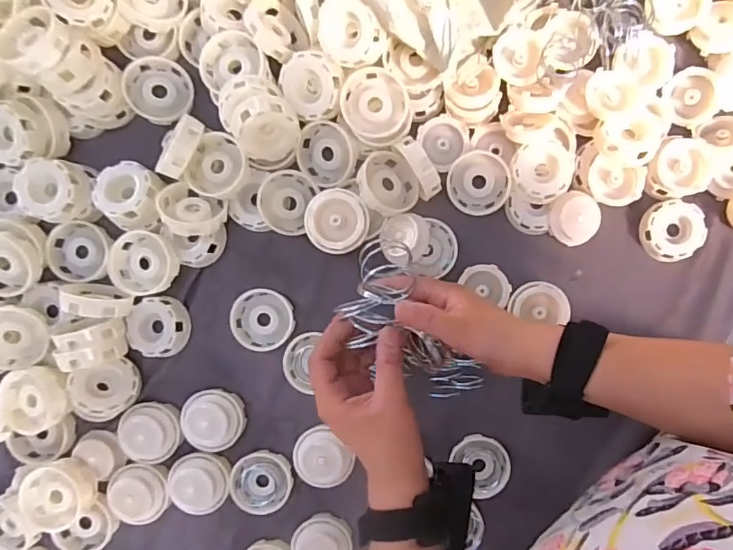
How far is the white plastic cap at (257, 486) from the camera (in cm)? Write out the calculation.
Edges: (261, 450), (261, 515)
Real span ~ 6.8 cm
Span in pixels = 515 - 450 = 65 px
Focal length ~ 510 px
Distance = focal length * real span / span in pixels = 510 * 6.8 / 65 = 53.4 cm
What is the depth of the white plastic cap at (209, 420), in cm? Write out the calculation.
Edges: (179, 420), (246, 420)
Real span ~ 6.8 cm
Span in pixels = 246 - 179 = 67 px
Distance = focal length * real span / span in pixels = 510 * 6.8 / 67 = 51.8 cm
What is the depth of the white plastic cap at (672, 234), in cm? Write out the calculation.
Edges: (638, 230), (708, 230)
Real span ~ 7.0 cm
Span in pixels = 708 - 638 = 70 px
Distance = focal length * real span / span in pixels = 510 * 7.0 / 70 = 51.0 cm
